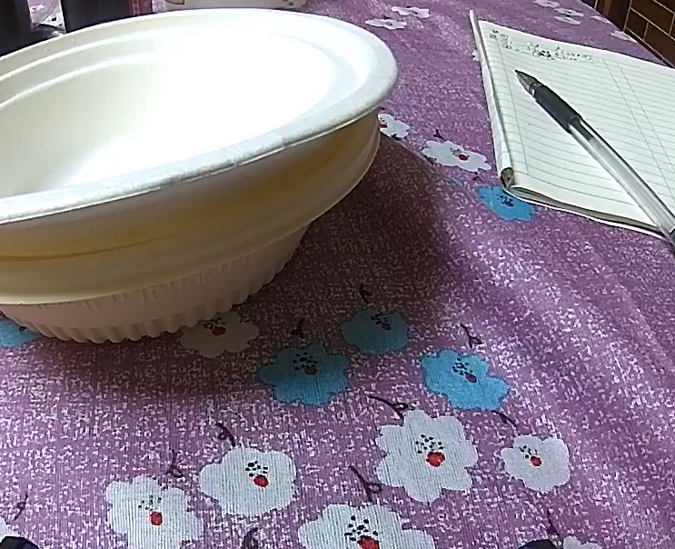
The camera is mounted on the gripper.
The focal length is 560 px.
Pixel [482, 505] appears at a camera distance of 5 inches.
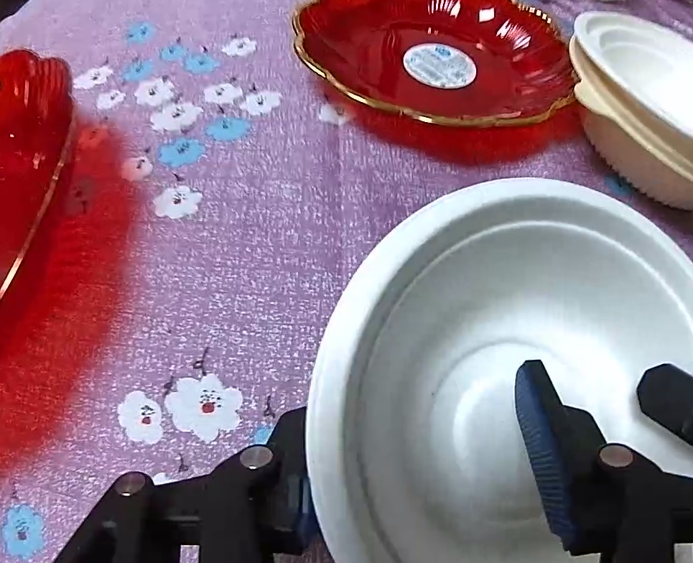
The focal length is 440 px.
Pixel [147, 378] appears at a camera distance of 6 inches.
